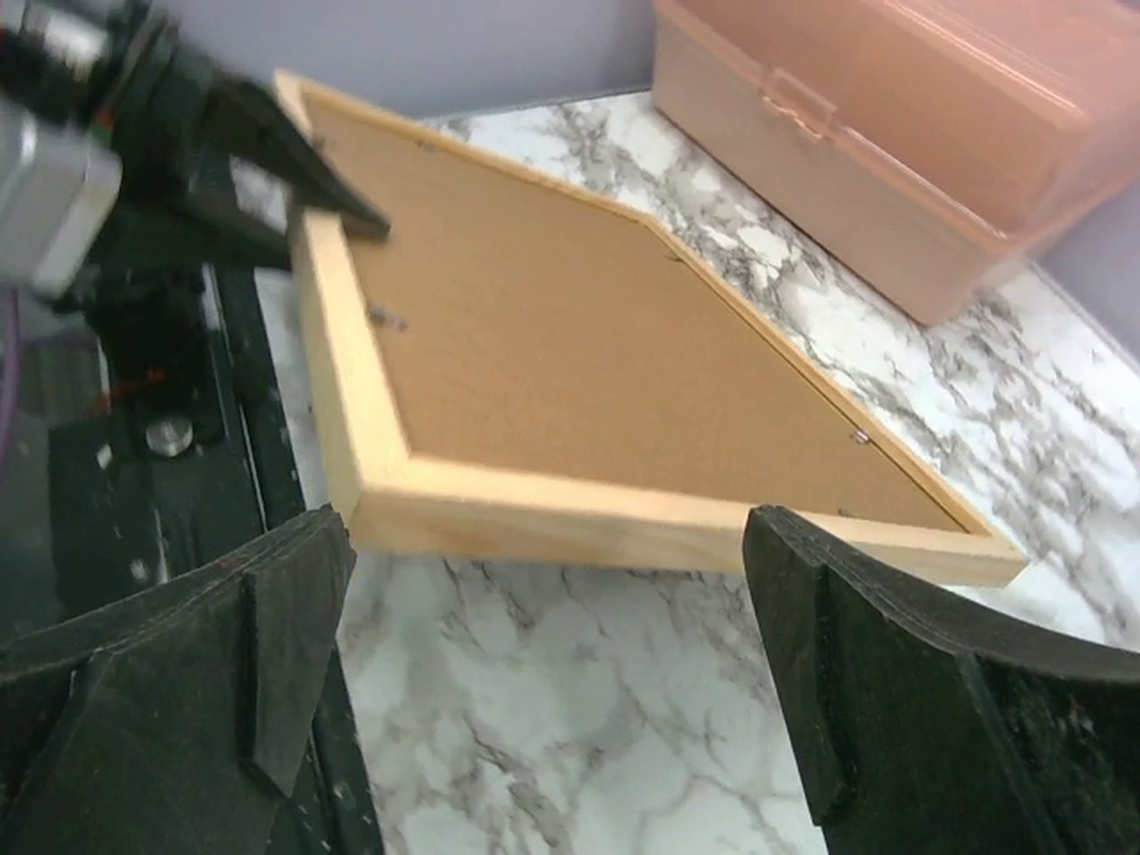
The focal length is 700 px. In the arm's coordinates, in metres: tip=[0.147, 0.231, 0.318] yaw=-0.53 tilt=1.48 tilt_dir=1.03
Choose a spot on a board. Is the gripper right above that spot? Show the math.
Board: pixel (544, 387)
Where the gripper would land: (514, 772)
Error right in the image ≈ 0.003 m
Error up in the image ≈ 0.105 m
Image right, in the arm's axes = (cos(yaw), sin(yaw)) = (cos(-0.53), sin(-0.53)) = (0.863, -0.506)
Image up, in the arm's axes = (-sin(yaw), cos(yaw)) = (0.506, 0.863)
Move = error right × image right + error up × image up = 0.003 × (0.863, -0.506) + 0.105 × (0.506, 0.863) = (0.056, 0.089) m
Target = tip + move = (0.147, 0.231) + (0.056, 0.089) = (0.203, 0.320) m
Length of the move = √(0.056² + 0.089²) = 0.105 m
Lined up (within 0.02 m)? 0.105 ≥ 0.02, so no
